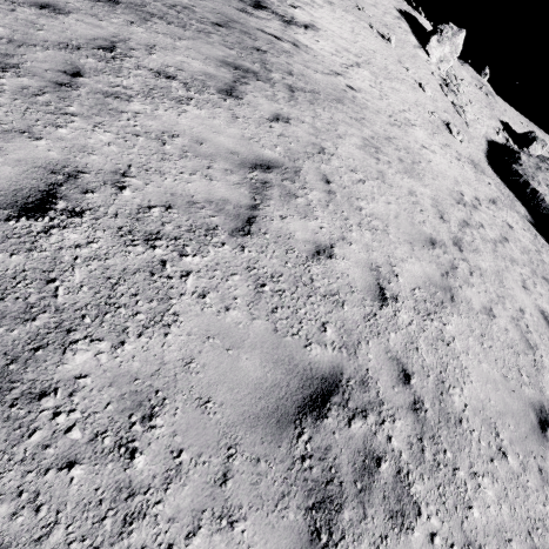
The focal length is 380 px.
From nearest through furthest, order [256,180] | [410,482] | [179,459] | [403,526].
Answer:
1. [179,459]
2. [403,526]
3. [410,482]
4. [256,180]

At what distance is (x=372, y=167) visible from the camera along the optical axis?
9.40 m

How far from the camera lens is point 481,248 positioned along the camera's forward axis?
10.1 meters

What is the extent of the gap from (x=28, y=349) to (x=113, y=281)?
899mm

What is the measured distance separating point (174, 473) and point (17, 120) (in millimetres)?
4024

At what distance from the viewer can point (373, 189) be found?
325 inches

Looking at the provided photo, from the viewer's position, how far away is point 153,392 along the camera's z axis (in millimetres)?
2832

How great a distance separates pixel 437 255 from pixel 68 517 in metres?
7.48

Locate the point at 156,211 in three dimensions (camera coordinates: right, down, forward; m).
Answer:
(-1.27, -0.69, 4.33)

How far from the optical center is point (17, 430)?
2.31 meters

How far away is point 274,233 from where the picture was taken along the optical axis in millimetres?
5096

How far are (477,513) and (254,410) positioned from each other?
7.77 ft

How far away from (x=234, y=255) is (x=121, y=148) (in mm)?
1934

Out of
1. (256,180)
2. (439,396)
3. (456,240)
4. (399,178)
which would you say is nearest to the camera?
(439,396)

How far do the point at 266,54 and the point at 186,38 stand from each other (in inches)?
123

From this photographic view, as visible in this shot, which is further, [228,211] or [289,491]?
[228,211]

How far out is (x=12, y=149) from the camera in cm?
400

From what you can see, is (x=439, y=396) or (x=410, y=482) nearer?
(x=410, y=482)

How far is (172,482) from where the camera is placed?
7.98ft

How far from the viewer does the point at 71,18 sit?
21.8 feet

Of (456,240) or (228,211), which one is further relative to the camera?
(456,240)

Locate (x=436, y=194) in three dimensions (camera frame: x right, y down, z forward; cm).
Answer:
(506, -247, 1142)

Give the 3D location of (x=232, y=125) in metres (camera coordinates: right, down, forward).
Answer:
(-0.70, -2.58, 6.79)
